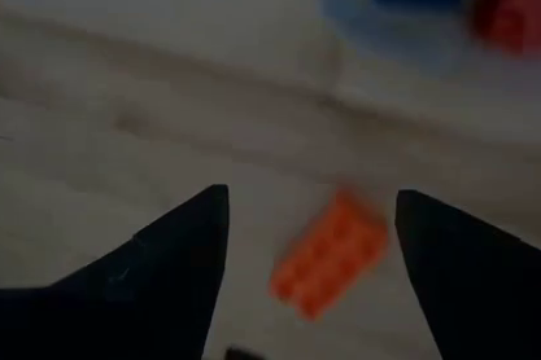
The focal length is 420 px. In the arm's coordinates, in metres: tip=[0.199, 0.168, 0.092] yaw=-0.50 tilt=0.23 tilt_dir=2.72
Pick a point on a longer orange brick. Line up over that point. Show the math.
Longer orange brick: pixel (328, 253)
Spot straight below the gripper: (347, 93)
Offset right in the picture: about -0.003 m
Offset up in the picture: about -0.074 m
Picture right, in the arm's axes = (cos(yaw), sin(yaw)) = (cos(-0.50), sin(-0.50)) = (0.878, -0.479)
Picture up, in the arm's axes = (-sin(yaw), cos(yaw)) = (0.479, 0.878)
Move = offset right * picture right + offset up * picture up = -0.003 * (0.878, -0.479) + (-0.074) * (0.479, 0.878) = (-0.038, -0.064) m
Target = tip + move = (0.199, 0.168) + (-0.038, -0.064) = (0.161, 0.104) m
Length of the move = sqrt((-0.038)^2 + (-0.064)^2) = 0.074 m
Lined up before the move (within 0.02 m)? 0.074 >= 0.02, so no
